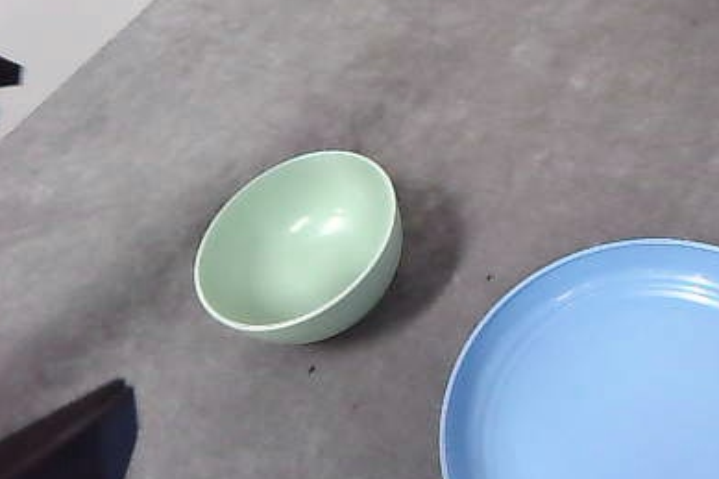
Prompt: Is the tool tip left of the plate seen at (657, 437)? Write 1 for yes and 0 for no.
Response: 1

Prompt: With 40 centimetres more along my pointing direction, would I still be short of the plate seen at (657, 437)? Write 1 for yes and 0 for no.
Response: 0

